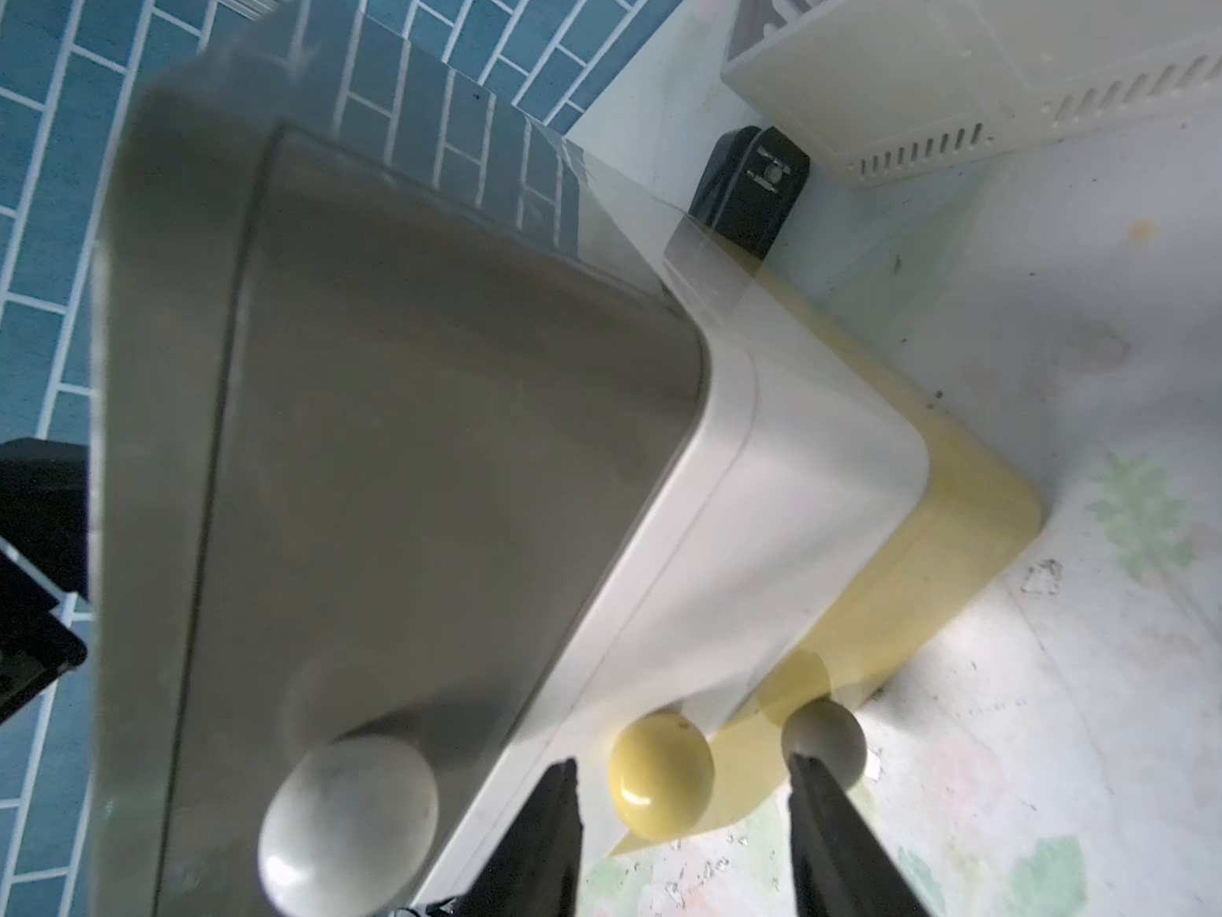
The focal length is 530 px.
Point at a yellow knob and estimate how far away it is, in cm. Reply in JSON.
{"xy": [660, 774], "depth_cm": 13.1}
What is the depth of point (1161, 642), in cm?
14.6
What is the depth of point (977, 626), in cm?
18.2
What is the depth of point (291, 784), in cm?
9.5
